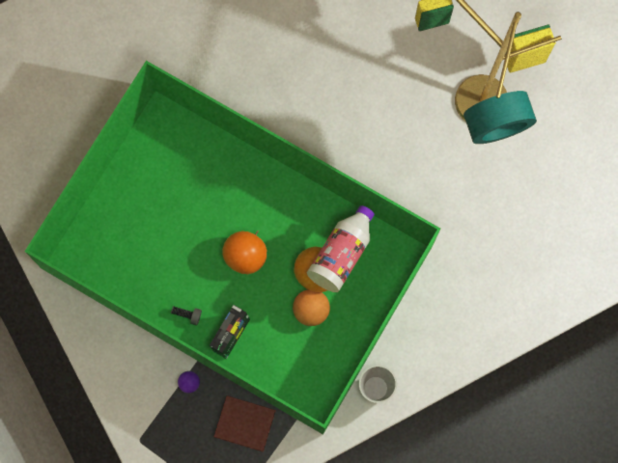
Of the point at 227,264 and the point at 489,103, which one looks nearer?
the point at 489,103

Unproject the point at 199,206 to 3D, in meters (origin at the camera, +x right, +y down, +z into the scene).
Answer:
(-0.203, -0.046, 2.805)

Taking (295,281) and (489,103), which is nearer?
(489,103)

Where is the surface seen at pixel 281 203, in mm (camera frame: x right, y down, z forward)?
(-51, -53, 2807)

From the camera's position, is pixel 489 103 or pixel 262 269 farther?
pixel 262 269

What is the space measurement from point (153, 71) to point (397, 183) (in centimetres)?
49.6

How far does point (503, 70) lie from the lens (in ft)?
7.809

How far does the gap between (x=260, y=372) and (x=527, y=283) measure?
0.517 metres

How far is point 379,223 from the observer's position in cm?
280.1

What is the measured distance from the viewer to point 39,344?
3660 millimetres

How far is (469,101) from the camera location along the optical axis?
9.309 feet

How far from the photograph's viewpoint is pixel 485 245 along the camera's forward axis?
9.179ft

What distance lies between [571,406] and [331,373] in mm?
1084

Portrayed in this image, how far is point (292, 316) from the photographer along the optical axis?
2.765 m

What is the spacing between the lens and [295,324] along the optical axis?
276.3cm

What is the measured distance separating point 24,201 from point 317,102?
1.884ft

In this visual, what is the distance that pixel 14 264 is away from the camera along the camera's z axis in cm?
369.8

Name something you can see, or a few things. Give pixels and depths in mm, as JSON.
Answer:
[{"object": "sponge", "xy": [533, 54], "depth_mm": 2621}, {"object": "box", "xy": [244, 423], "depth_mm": 2700}]
